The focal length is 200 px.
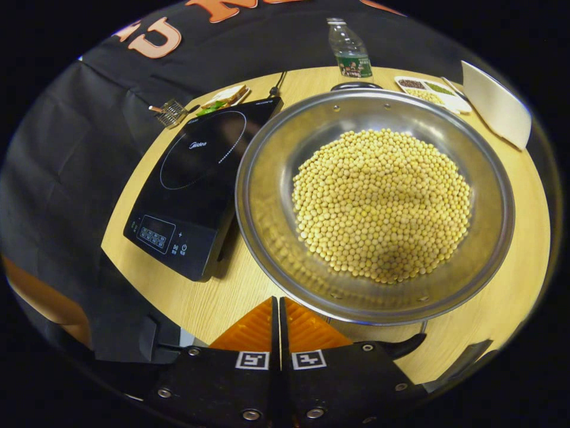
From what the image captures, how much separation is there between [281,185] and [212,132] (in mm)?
213

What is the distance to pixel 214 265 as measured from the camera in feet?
0.690

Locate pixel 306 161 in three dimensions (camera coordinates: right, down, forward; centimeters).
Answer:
(2.8, -7.5, 24.1)

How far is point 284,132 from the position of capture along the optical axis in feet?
0.726

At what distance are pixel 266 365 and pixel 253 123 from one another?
1.092 ft

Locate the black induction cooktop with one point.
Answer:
(189,190)

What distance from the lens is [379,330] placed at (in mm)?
149

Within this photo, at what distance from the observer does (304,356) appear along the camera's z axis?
0.192 ft

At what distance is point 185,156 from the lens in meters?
0.321

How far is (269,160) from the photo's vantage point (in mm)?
221

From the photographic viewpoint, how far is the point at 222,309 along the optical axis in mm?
209

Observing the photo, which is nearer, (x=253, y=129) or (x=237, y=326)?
(x=237, y=326)

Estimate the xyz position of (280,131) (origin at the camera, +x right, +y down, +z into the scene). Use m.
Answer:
(-0.003, -0.114, 0.217)

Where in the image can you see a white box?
(495, 110)

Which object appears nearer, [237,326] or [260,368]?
[260,368]

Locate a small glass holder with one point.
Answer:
[170, 112]

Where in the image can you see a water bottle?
(348,50)

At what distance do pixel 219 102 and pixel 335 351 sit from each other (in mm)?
597

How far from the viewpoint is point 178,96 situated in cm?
61.4

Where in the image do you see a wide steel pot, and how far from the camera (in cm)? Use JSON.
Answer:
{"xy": [272, 178], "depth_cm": 22.4}

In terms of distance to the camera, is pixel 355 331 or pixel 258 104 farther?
pixel 258 104

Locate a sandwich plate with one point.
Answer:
(222, 98)

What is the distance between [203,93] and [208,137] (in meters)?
0.563
